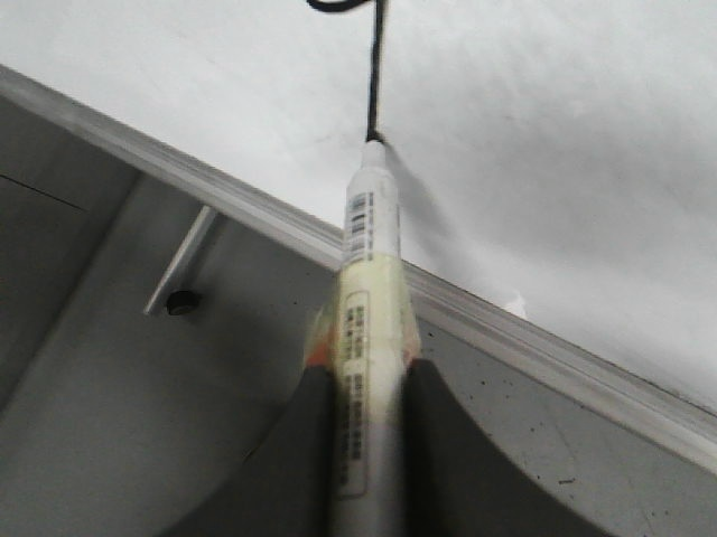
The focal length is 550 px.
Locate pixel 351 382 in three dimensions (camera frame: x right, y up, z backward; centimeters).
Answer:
(-0.2, -2.4, -10.5)

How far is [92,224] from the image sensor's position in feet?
4.356

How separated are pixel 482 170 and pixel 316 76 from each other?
6.0 cm

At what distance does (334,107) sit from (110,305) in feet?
4.238

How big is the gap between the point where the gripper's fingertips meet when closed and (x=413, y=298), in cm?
8.7

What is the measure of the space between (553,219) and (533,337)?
0.152 feet

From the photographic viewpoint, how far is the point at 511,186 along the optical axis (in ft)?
0.513

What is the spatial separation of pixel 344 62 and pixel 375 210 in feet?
0.179

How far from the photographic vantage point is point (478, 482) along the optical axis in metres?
0.071

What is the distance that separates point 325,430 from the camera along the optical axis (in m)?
0.088

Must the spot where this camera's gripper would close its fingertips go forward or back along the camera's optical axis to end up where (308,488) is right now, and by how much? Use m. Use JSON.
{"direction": "back", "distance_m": 0.047}

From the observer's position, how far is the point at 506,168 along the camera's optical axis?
0.154m

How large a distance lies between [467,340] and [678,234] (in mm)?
79

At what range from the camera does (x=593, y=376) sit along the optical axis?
176 millimetres

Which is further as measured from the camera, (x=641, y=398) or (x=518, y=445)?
(x=518, y=445)

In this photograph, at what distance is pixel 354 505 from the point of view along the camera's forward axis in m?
0.088

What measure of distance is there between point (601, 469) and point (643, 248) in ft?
2.901

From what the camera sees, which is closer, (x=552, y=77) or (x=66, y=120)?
(x=552, y=77)

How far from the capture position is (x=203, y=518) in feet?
0.210

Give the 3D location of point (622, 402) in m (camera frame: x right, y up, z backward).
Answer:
(0.081, -0.046, -0.174)

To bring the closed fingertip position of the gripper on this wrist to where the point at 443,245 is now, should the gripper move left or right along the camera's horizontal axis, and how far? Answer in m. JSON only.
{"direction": "right", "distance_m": 0.026}

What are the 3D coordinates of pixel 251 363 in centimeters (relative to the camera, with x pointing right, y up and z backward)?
(-23.7, -22.6, -116.7)

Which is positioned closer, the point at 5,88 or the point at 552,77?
the point at 552,77

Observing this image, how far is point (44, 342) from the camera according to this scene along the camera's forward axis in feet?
4.390

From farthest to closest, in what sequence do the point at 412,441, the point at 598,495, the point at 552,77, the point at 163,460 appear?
the point at 163,460 → the point at 598,495 → the point at 552,77 → the point at 412,441

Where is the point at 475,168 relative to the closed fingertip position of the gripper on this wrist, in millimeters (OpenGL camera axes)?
(32, 58, -43)

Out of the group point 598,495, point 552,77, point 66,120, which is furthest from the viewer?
point 598,495
